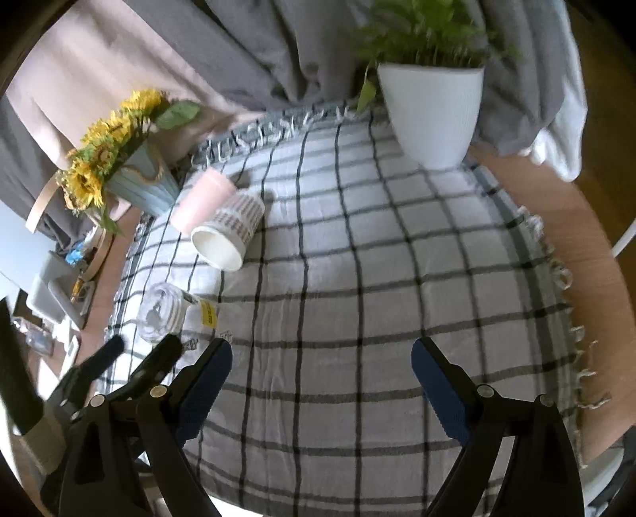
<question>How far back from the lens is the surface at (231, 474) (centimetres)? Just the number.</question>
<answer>18.0</answer>
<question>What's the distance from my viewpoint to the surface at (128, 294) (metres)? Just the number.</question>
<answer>0.362</answer>
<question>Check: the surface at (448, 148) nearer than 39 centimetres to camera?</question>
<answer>yep</answer>
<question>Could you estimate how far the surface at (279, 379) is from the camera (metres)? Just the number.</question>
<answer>0.223</answer>
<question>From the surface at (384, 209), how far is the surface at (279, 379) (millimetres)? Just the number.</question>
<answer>226</answer>
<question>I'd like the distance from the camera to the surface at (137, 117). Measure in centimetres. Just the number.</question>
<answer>29.0</answer>
